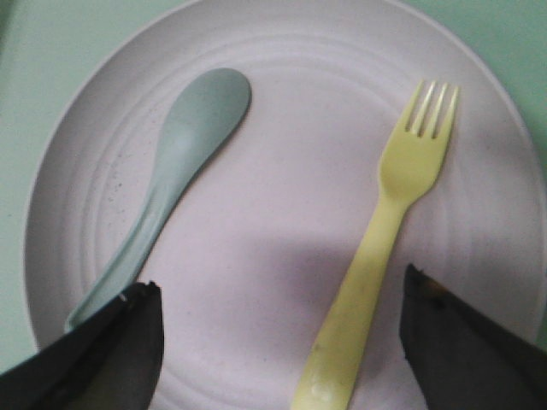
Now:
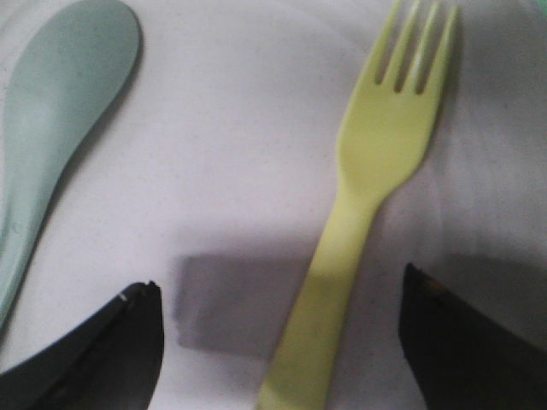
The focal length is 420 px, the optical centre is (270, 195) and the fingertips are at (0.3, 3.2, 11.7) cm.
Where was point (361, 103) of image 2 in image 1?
[396, 142]
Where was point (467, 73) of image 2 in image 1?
[465, 128]
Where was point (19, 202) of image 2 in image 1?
[158, 195]
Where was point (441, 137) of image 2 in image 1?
[448, 168]
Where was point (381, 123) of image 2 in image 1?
[408, 156]
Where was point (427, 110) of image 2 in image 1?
[439, 149]
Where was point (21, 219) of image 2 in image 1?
[158, 207]
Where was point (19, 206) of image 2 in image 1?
[158, 198]
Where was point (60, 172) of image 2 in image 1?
[191, 177]
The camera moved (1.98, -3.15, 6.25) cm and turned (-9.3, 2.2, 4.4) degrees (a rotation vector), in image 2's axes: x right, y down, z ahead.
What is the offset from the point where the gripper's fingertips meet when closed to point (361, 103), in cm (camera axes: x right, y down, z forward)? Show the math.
In image 1: (396, 142)
Lens distortion: small
Corrected for the turn = (396, 142) rotated by (9.3, -2.2, -4.4) degrees = (376, 62)
Shift in y = 62 - 103 = -41 px
Pixels from centre = 62 - 195 = -133 px
Depth = (focal length * move down - pixels from centre * move ahead) / shift = (420 * (-3.15) - (-133) * 6.25) / (-41) = (-1323 - (-831.25)) / (-41) = -491.75 / (-41) = 12.0 cm
Right of the camera = (x - centre x) * depth / focal length = (361 - 270) * 12.0 / 420 = 2.6 cm
Down from the camera = (y - centre y) * depth / focal length = (103 - 195) * 12.0 / 420 = -2.6 cm
From the fingertips = (right, down, depth) - fingertips = (2.6, -2.6, 12.0) - (0.3, 3.2, 11.7) = (2.3, -5.8, 0.3) cm
Is that point where the fingertips would close? no
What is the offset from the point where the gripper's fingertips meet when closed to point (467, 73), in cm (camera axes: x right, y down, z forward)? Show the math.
In image 1: (465, 128)
Lens distortion: small
Corrected for the turn = (465, 128) rotated by (9.3, -2.2, -4.4) degrees = (445, 43)
Shift in y = 43 - 73 = -30 px
Pixels from centre = 43 - 195 = -152 px
Depth = (focal length * move down - pixels from centre * move ahead) / shift = (420 * (-3.15) - (-152) * 6.25) / (-30) = (-1323 - (-950)) / (-30) = -373 / (-30) = 12.4 cm
Right of the camera = (x - centre x) * depth / focal length = (467 - 270) * 12.4 / 420 = 5.8 cm
Down from the camera = (y - centre y) * depth / focal length = (73 - 195) * 12.4 / 420 = -3.6 cm
From the fingertips = (right, down, depth) - fingertips = (5.8, -3.6, 12.4) - (0.3, 3.2, 11.7) = (5.5, -6.8, 0.7) cm
Is that point where the fingertips would close? no
